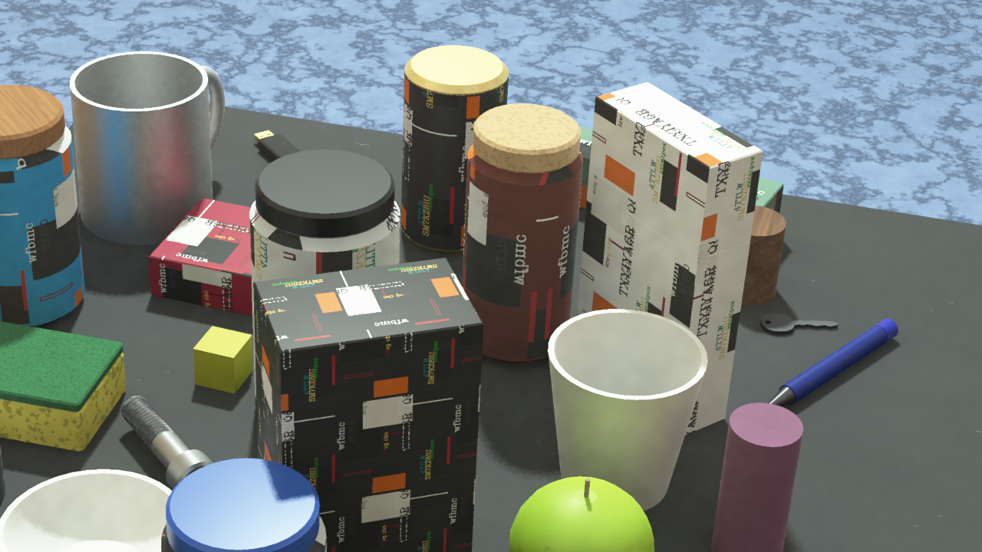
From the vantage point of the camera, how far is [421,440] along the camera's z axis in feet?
2.797

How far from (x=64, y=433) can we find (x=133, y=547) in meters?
0.096

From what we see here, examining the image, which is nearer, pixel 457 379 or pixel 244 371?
pixel 457 379

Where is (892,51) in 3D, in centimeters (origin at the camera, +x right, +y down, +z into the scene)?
(82.9, -46.3, 373.7)

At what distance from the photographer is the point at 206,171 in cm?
118.3

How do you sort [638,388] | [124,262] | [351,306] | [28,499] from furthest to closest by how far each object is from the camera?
[124,262]
[638,388]
[28,499]
[351,306]

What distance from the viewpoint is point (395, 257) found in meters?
0.966

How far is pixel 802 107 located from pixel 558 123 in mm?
2541

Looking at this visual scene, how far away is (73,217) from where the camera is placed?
1.072m

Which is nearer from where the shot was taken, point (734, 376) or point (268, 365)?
point (268, 365)

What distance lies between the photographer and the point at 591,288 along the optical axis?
3.440 ft

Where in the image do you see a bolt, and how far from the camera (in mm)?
(163, 441), 968 mm

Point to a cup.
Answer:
(621, 424)

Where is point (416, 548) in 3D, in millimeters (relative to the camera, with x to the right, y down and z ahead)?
(-37, 134, 887)

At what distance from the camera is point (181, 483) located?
80.0 cm

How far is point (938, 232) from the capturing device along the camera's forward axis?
1.235 meters

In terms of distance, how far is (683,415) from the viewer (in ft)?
3.060

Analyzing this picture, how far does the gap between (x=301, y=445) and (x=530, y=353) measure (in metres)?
0.263

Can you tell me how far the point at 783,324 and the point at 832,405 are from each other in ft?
0.267
